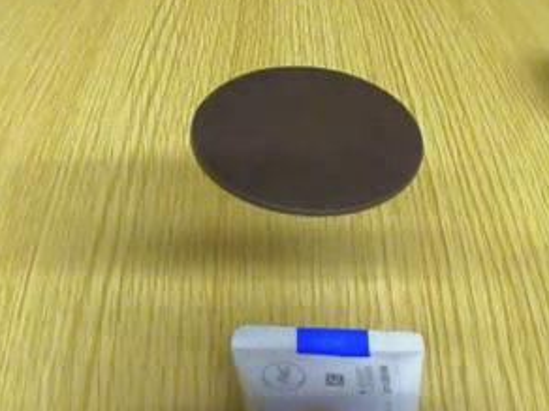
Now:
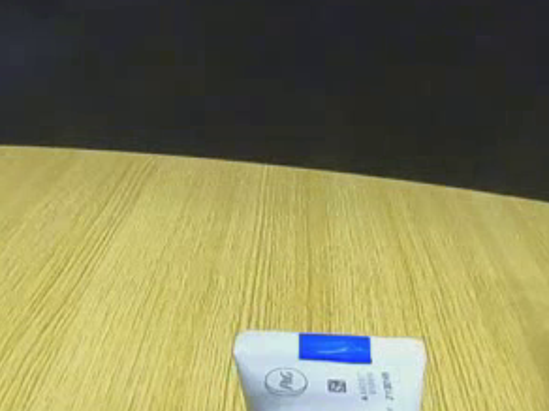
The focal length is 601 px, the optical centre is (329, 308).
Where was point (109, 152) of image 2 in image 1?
out of view
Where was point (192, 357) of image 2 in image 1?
[113, 66]
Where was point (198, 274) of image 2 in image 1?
out of view
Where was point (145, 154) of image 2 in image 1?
out of view
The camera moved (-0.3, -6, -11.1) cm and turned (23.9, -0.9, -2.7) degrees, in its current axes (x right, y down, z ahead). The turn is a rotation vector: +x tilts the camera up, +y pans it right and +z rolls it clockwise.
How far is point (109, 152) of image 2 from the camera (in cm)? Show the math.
In image 1: out of view, so can't triangulate
Estimated depth ≈ 63.5 cm
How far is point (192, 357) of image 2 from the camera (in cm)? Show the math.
In image 1: (113, 66)
Lens distortion: too large to triangulate
Estimated depth ≈ 40.0 cm
